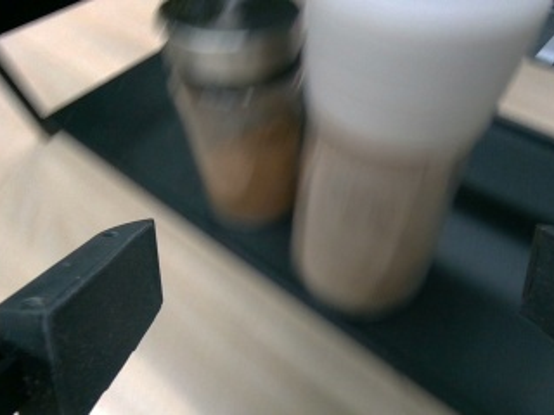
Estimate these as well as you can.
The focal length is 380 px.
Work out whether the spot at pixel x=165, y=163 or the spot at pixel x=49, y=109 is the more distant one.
The spot at pixel x=49, y=109, I'd say.
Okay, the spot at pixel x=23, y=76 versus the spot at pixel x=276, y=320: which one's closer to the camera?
Should be the spot at pixel x=276, y=320.
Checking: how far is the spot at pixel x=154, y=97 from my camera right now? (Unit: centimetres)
It's roughly 35.2 cm from the lens.
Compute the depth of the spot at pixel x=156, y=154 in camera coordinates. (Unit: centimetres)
Its depth is about 30.8 cm.
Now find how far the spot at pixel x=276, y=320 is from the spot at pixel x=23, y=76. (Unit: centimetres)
That's roughly 34.5 cm.
